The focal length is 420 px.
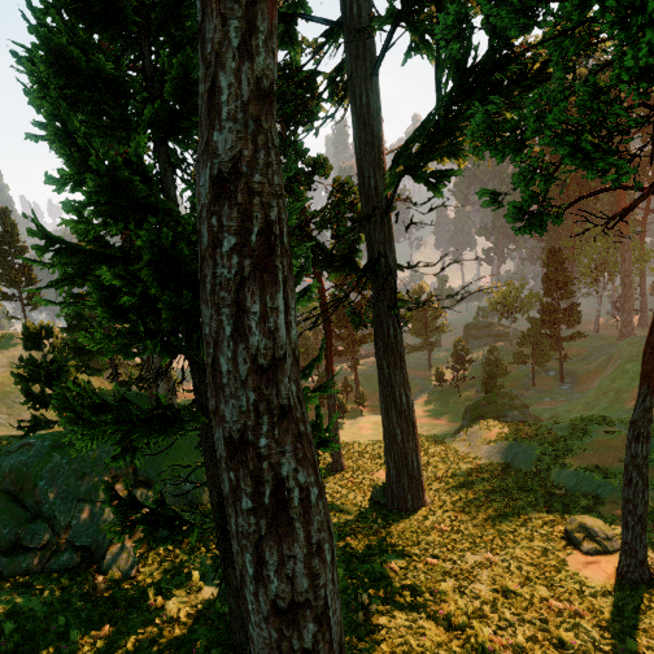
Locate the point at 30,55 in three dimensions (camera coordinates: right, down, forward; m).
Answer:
(-4.50, -4.09, 6.27)

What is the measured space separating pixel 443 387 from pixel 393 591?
4927cm

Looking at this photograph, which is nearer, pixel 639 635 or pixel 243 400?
pixel 243 400

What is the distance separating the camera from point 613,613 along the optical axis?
11396 mm

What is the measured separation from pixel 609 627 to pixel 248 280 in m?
12.9

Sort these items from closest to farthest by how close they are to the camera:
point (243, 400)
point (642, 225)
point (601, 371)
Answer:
1. point (243, 400)
2. point (601, 371)
3. point (642, 225)

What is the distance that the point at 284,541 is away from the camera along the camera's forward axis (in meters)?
3.36

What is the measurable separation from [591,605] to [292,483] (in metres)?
12.9

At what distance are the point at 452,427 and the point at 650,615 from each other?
32.4 m

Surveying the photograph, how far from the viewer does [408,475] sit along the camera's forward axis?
2042 centimetres

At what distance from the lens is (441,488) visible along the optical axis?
22735mm

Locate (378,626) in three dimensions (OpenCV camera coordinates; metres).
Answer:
(1.16, 6.87, 9.12)

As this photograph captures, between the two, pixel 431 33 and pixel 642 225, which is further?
pixel 642 225

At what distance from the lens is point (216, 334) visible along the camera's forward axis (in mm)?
3378

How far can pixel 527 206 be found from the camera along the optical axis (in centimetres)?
1090

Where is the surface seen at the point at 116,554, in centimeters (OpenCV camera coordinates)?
(-654, 706, 1187)

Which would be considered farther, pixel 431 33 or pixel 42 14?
pixel 431 33

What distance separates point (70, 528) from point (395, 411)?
46.5ft

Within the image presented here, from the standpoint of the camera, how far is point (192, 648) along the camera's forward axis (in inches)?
332

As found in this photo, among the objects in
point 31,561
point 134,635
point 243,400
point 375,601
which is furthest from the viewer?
point 31,561

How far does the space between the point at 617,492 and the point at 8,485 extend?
23.7 metres

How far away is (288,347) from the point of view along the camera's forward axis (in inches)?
138

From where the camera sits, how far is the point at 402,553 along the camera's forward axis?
571 inches
